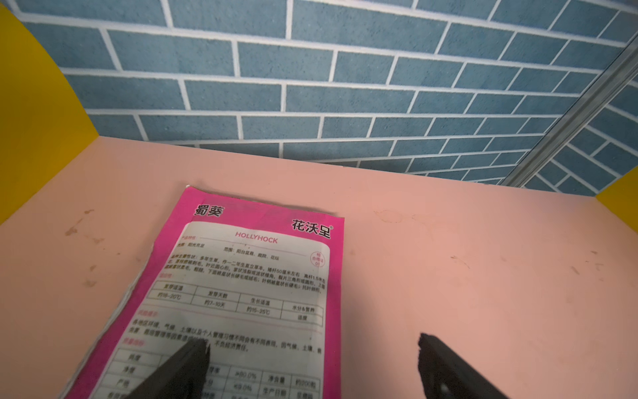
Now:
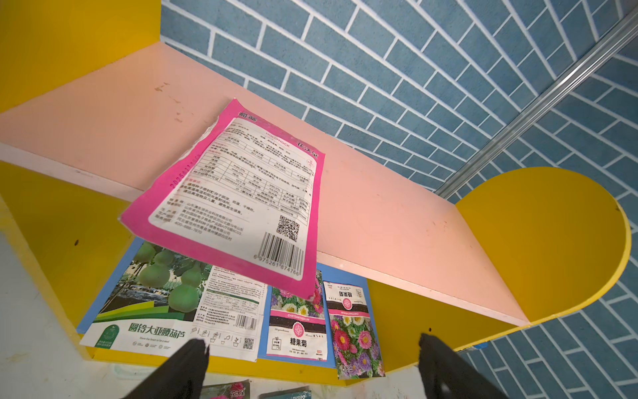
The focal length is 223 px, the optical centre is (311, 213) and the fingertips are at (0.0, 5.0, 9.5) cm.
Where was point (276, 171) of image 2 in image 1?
[252, 323]
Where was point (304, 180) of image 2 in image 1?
[306, 314]
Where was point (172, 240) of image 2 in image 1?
out of view
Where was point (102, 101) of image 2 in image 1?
out of view
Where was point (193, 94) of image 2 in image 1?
[130, 207]
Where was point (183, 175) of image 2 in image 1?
out of view
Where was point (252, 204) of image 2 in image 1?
out of view
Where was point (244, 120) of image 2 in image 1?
[200, 224]
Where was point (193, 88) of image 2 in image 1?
[132, 194]
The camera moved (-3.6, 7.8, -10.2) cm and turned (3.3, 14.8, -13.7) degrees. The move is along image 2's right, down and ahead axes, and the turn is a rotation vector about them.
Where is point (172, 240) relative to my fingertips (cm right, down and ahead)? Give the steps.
Match in image 1: out of view, so can't triangulate
Depth by eye ≈ 12.0 cm
Right of the camera ≈ -7.4 cm
Down from the camera ≈ 1.3 cm
Offset = (right, down, depth) - fingertips = (-7.4, 1.3, 12.0) - (0.0, 5.0, 9.5) = (-7.4, -3.7, 2.5) cm
If I closed now, would that point be between the fingertips? no
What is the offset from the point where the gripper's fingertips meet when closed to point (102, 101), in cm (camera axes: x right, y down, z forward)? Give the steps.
Match in image 1: out of view, so can't triangulate
Depth by eye ≈ 15.3 cm
Right of the camera ≈ -14.3 cm
Down from the camera ≈ -7.2 cm
Offset = (right, down, depth) - fingertips = (-14.3, -7.2, 15.3) - (0.0, 5.0, 9.5) = (-14.3, -12.2, 5.8) cm
If I closed now, would that point be between the fingertips? no
